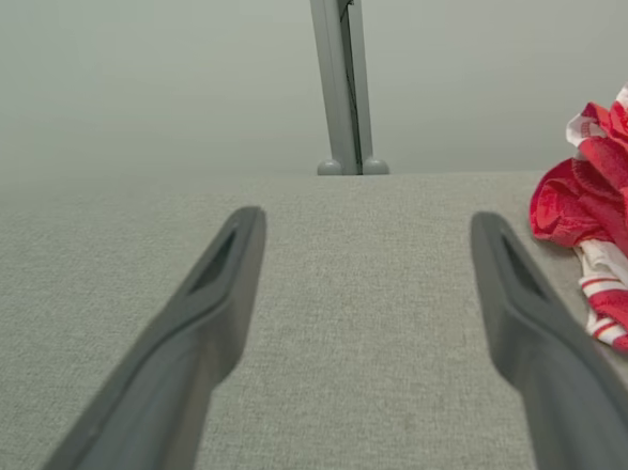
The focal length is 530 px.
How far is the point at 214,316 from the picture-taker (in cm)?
8.2

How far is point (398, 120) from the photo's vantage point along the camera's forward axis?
0.749 meters

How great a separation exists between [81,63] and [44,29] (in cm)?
6.7

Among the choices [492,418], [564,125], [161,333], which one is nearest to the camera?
[161,333]

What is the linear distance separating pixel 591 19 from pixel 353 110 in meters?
0.344

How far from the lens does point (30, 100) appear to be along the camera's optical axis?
861 mm

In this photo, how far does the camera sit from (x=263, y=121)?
2.592 ft

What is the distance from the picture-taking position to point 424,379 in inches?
10.73

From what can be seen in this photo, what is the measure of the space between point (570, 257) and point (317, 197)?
21.8 centimetres

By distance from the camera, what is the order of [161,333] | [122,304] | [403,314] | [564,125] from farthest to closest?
[564,125] > [122,304] > [403,314] > [161,333]

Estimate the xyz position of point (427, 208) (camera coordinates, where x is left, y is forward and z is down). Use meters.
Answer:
(-0.092, 0.416, -0.022)

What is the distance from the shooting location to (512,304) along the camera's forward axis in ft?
0.267

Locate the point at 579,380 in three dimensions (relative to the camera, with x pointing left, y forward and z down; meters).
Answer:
(-0.036, 0.069, 0.020)

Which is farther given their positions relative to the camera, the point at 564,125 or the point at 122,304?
the point at 564,125

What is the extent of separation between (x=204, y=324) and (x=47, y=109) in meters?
0.907

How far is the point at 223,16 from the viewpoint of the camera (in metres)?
0.713

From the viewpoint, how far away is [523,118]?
703 mm

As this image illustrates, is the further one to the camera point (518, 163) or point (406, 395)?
point (518, 163)

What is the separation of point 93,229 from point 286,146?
0.397m

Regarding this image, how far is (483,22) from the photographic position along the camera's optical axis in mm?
643

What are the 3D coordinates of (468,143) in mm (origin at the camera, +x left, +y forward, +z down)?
(-226, 744, -136)

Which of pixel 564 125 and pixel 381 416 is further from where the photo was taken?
pixel 564 125

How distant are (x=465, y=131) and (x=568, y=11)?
0.208 meters
